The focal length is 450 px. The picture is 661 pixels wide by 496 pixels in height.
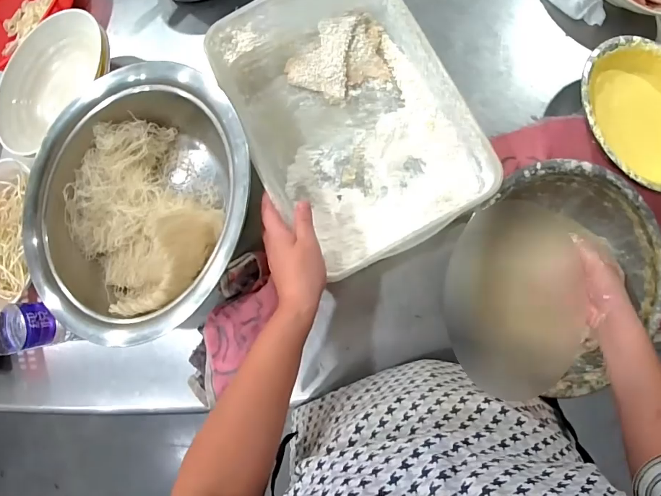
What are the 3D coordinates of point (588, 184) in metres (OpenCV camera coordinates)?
(0.317, -0.086, 0.484)

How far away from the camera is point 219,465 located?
1.075 feet

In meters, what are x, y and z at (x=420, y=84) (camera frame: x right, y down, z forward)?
(0.112, -0.220, 0.559)

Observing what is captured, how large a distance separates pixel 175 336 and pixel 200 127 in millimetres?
288

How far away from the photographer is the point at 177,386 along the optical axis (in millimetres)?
593

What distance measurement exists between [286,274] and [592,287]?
13.04 inches

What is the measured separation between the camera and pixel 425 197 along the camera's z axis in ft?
1.83

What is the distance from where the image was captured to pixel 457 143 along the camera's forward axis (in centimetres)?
54.9

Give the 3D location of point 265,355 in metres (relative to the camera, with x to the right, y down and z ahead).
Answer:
(-0.063, 0.096, 0.400)

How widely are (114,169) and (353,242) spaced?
0.35 m

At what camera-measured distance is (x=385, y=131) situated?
572mm

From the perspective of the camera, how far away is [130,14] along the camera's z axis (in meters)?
0.65

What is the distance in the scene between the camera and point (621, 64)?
53.3 cm

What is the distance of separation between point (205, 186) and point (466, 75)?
0.41 meters

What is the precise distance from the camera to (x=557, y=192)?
1.719ft

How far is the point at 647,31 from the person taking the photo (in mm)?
562

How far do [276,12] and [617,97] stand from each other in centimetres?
51.4

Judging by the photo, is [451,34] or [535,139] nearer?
[535,139]

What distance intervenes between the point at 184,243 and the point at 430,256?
0.31m
